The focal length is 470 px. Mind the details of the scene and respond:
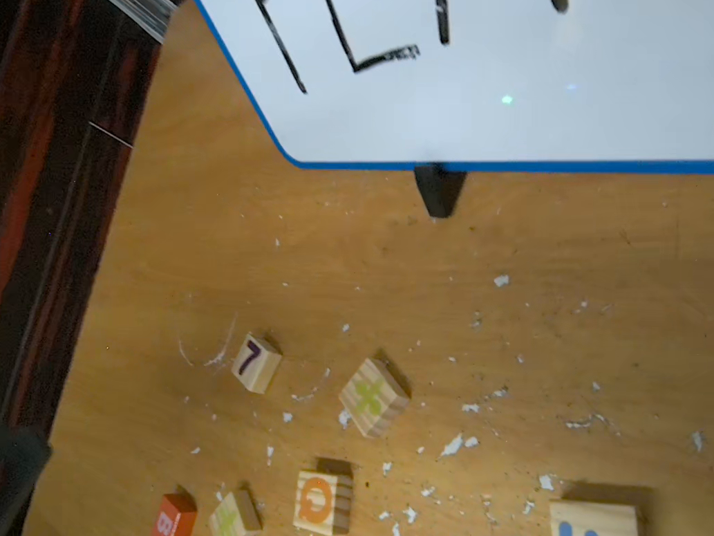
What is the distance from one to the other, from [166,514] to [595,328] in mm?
303

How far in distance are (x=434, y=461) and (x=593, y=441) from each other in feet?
0.236

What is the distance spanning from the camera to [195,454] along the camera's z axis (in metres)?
0.338

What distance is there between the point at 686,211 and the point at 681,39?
0.062 m

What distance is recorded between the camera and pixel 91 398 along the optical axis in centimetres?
47.7

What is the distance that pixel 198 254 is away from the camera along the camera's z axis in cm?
42.4

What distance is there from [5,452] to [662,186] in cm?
29.3

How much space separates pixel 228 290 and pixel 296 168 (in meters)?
0.107

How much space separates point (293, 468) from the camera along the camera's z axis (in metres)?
0.277

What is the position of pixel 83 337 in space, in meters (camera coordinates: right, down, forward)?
(-0.334, 0.080, 0.540)

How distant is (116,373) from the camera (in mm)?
457

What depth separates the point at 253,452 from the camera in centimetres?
30.2

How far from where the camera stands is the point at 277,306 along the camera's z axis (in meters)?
0.334

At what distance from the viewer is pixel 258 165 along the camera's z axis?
407 mm

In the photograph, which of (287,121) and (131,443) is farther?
(131,443)

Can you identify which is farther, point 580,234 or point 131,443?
point 131,443

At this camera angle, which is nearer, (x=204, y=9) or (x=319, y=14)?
(x=319, y=14)

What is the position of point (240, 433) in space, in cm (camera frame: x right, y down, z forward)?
(-8.4, 11.0, 31.5)

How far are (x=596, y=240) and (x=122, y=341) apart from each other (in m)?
0.444

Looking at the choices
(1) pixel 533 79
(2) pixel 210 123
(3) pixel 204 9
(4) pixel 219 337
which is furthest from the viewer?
(2) pixel 210 123

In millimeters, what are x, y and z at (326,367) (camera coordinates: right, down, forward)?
(-20, 59, 288)

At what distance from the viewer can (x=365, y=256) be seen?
0.299 m

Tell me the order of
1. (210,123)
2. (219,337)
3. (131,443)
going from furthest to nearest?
(210,123), (131,443), (219,337)
